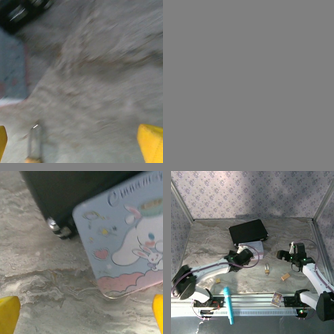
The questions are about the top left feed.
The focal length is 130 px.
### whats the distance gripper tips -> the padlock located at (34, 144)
Looks like 0.17m.

